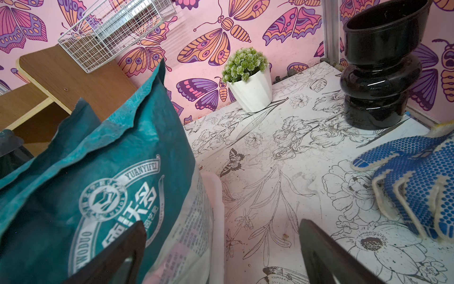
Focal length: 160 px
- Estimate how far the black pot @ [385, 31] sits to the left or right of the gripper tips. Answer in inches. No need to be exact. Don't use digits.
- nine inches to the right
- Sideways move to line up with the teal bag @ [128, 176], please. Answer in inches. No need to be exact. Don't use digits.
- three inches to the left
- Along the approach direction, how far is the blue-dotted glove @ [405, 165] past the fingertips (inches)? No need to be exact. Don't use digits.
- five inches
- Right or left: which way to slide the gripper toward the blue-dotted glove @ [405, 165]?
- right
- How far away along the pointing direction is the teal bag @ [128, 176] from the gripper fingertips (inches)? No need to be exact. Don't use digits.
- one inch
